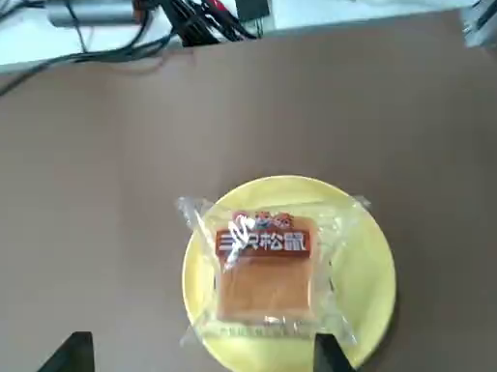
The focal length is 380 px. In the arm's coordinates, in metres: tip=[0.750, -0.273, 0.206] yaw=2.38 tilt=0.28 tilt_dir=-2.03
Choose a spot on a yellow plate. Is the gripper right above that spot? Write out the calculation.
Yellow plate: at (277, 363)
Going straight down, the gripper lands at: (228, 311)
Error right in the picture ≈ 0.035 m
Error up in the picture ≈ -0.056 m
Picture right, in the arm's axes = (cos(yaw), sin(yaw)) = (cos(2.38), sin(2.38)) = (-0.724, 0.690)
Picture up, in the arm's axes = (-sin(yaw), cos(yaw)) = (-0.690, -0.724)
Move = error right × picture right + error up × picture up = 0.035 × (-0.724, 0.690) + (-0.056) × (-0.690, -0.724) = (0.013, 0.065) m
Goal = tip + move = (0.750, -0.273) + (0.013, 0.065) = (0.763, -0.208) m
Distance to move = √(0.013² + 0.065²) = 0.066 m
Lined up (within 0.02 m)? 0.066 ≥ 0.02, so no
